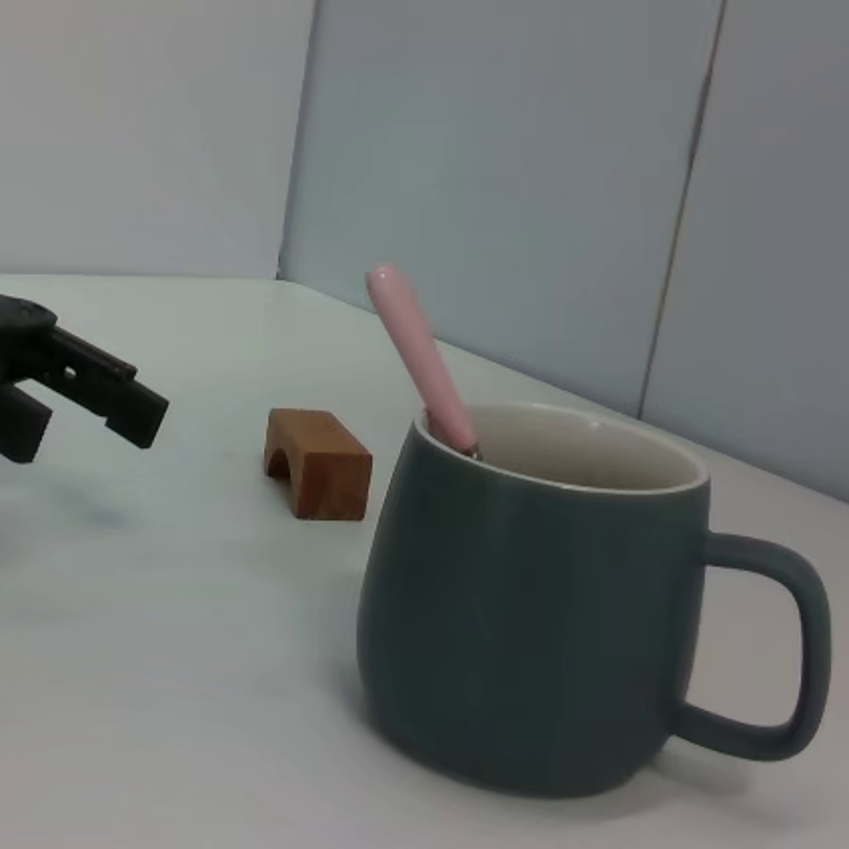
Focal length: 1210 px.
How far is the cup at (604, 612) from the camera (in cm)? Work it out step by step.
True size ≈ 11.7 cm
Edges: (369, 566), (830, 658)
Size in pixels = √((830 − 369)² + (658 − 566)²) = 470 px
Distance from the camera = focal length × true size ÷ size in pixels = 1210 × 11.7 ÷ 470 = 30.1 cm
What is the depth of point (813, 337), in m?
0.62
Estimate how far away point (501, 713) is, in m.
0.30
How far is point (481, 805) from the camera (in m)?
0.31
